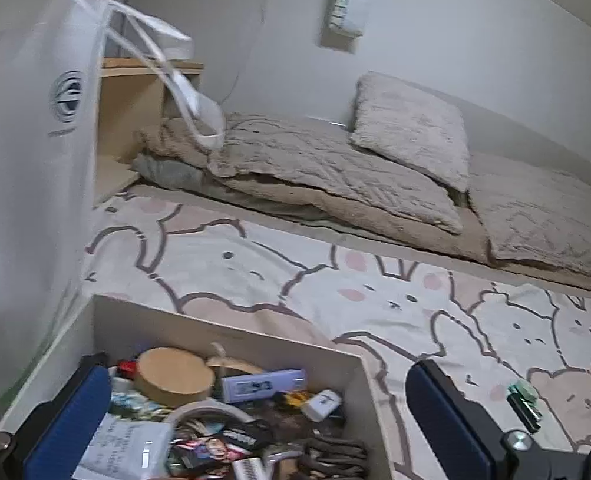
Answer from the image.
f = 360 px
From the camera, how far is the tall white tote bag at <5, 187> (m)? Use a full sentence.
The depth of the tall white tote bag at <5, 187> is 0.19 m.

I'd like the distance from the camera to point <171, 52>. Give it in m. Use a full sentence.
From the viewpoint of this photo, point <171, 52> is 0.26 m away.

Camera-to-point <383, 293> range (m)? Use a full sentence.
The depth of point <383, 293> is 0.65 m.

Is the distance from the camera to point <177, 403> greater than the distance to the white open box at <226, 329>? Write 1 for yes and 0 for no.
0

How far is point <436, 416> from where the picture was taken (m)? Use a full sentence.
The z-distance from the camera to point <436, 416> is 0.09 m.

